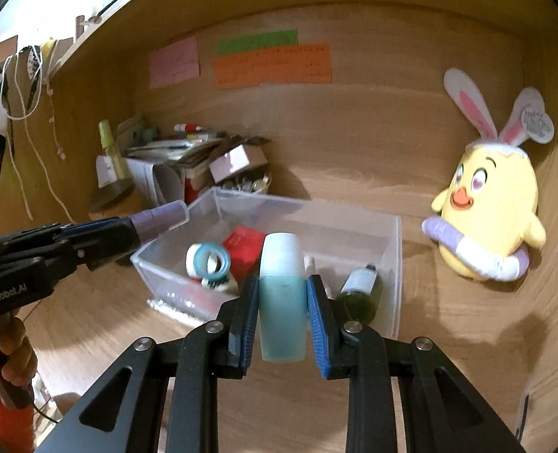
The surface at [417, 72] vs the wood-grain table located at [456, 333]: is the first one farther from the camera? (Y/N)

Y.

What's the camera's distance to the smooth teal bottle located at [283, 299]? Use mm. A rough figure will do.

Approx. 111 mm.

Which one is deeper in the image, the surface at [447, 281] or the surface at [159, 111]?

The surface at [159, 111].

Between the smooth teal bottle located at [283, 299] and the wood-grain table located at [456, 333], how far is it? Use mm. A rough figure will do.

Approx. 221 mm.

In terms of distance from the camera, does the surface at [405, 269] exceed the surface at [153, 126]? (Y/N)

N.

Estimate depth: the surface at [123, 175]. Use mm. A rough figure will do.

Approx. 324 mm.

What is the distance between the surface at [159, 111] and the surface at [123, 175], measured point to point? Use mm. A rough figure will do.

Approx. 199 mm.

